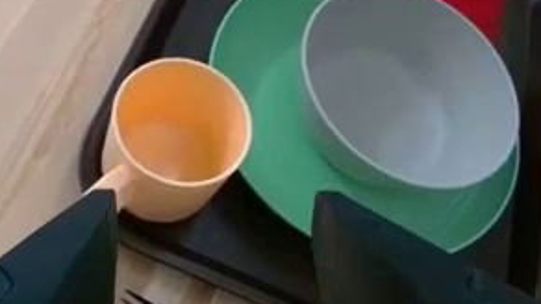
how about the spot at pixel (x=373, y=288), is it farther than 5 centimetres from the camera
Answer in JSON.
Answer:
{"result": true}
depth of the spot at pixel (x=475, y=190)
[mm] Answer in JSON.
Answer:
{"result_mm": 481}
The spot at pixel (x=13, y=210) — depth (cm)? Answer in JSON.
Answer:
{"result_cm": 39.0}
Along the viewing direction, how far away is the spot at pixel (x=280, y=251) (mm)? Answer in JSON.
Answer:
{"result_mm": 445}
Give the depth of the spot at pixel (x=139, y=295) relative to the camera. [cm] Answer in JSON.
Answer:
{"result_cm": 39.8}
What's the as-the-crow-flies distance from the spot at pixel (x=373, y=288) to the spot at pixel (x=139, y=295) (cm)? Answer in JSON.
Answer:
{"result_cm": 33.7}
